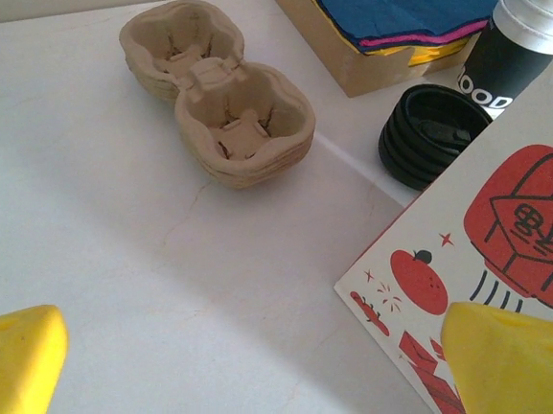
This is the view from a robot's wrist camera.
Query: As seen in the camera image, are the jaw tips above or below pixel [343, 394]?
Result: above
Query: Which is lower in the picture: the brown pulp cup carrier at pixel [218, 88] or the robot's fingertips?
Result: the robot's fingertips
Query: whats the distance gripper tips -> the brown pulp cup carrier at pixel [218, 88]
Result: 26.7 centimetres
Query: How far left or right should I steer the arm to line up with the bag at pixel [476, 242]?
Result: right: 9.3 centimetres
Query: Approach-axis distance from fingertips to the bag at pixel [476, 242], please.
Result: 6.0 centimetres
